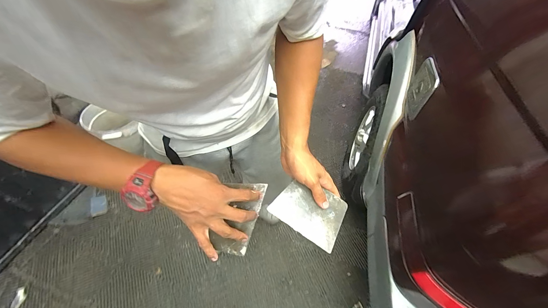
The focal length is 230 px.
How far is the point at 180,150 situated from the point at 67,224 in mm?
1131

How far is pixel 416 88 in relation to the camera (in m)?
0.68

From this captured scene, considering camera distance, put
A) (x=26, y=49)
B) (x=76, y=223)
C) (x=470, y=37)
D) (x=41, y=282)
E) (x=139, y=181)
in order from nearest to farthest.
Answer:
(x=26, y=49) → (x=139, y=181) → (x=470, y=37) → (x=41, y=282) → (x=76, y=223)

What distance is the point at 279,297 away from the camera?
1.11 meters

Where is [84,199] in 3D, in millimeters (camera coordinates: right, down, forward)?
(-1062, 255, 1294)

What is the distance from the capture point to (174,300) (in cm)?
107.2

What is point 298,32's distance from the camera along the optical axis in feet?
1.25

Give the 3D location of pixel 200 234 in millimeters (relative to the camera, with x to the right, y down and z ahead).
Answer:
(-120, 132, 376)

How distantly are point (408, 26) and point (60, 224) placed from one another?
6.251ft

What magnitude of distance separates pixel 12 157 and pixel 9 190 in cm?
109.6

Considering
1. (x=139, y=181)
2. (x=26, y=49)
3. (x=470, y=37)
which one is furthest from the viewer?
(x=470, y=37)

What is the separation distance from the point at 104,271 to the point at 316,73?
4.422 ft

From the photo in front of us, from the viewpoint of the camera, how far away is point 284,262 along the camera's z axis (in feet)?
3.95

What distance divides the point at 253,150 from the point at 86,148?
38.3cm

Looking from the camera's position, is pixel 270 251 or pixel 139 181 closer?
pixel 139 181

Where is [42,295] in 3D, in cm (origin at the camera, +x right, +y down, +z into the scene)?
(-104.3, 63.9, 104.0)

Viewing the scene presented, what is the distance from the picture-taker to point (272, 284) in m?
1.14

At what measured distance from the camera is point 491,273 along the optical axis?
708mm

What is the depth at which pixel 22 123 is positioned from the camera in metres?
0.29

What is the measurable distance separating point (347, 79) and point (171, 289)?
2170mm

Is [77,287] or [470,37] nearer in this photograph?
[470,37]

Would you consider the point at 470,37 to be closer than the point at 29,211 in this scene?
Yes

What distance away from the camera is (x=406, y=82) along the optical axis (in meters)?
0.78
